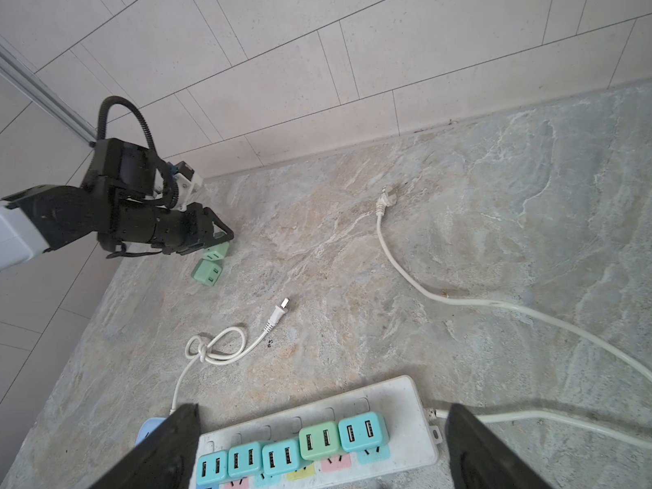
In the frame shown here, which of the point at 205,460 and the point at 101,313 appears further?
the point at 101,313

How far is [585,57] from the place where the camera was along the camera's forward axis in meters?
0.427

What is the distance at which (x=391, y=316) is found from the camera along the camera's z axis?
0.374m

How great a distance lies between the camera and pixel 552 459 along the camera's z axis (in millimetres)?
252

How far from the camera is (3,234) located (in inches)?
11.15

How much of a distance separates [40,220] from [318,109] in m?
0.453

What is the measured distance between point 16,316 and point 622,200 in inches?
42.14

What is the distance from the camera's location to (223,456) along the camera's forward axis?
0.974ft

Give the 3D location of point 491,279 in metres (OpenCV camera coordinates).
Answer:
(0.209, 0.043, 0.353)

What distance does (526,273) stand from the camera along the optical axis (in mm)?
342

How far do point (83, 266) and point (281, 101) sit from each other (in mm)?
633

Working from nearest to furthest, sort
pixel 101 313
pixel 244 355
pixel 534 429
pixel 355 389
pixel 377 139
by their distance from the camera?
1. pixel 534 429
2. pixel 355 389
3. pixel 244 355
4. pixel 377 139
5. pixel 101 313

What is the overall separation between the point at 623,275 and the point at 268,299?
45.6 cm

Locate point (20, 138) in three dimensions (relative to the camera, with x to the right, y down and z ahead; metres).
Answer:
(-0.660, -0.214, 0.584)

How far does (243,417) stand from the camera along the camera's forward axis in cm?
37.9

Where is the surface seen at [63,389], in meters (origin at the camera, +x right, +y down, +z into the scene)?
(-0.557, 0.285, 0.551)

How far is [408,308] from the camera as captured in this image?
37.2 centimetres

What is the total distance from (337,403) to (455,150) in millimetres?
416

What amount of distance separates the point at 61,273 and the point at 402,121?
84.2 cm

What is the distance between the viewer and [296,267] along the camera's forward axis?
48.1 centimetres

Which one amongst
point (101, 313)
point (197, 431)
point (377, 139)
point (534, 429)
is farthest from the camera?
point (101, 313)

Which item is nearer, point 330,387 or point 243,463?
point 243,463
